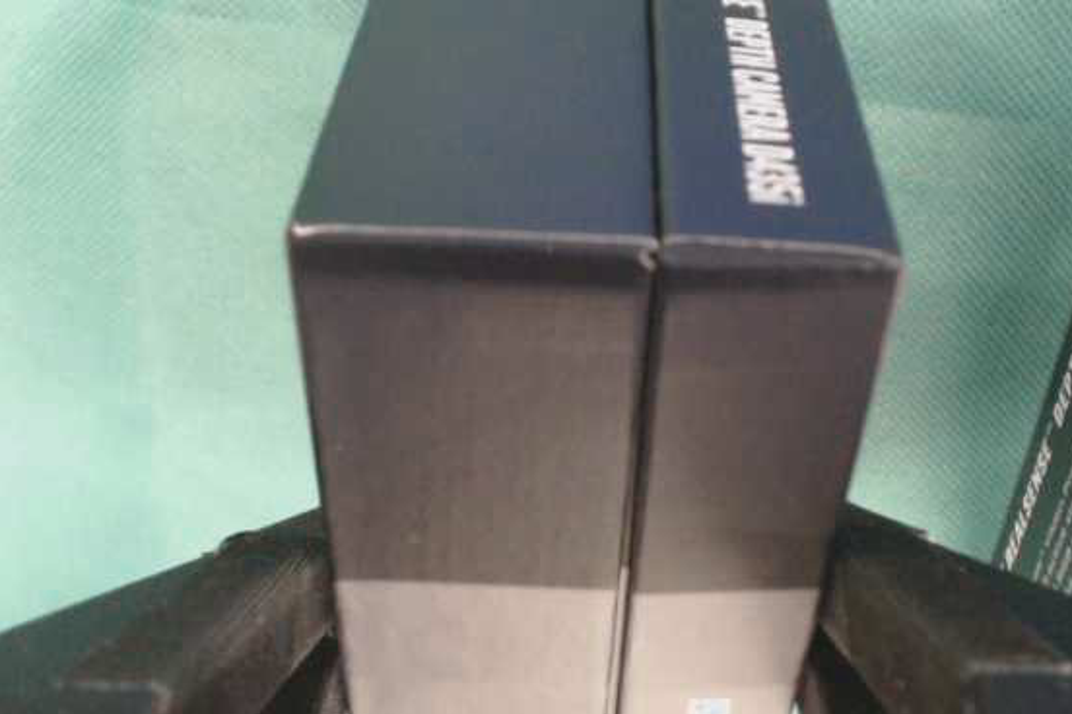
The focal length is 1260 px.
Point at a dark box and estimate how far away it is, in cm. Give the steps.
Position in the image: (550, 389)
Endpoints: (317, 448), (634, 448)
Span in pixels = 634 - 317 = 317 px
Real span ~ 2.8 cm
Distance = focal length * real span / span in pixels = 1260 * 2.8 / 317 = 11.1 cm
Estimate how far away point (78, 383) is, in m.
0.270
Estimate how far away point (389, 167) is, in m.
0.101
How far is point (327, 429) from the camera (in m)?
0.108
